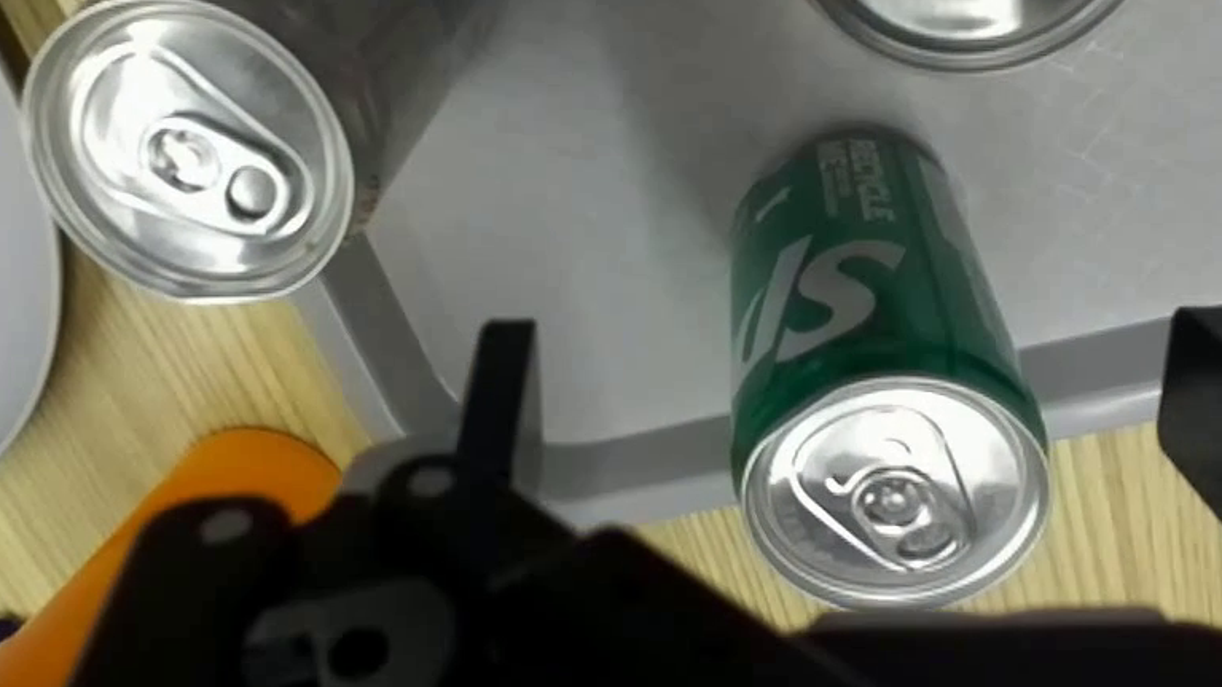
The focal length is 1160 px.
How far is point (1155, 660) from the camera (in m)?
0.089
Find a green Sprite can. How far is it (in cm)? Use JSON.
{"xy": [888, 455], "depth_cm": 20.2}
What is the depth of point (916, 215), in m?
0.244
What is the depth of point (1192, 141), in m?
0.279
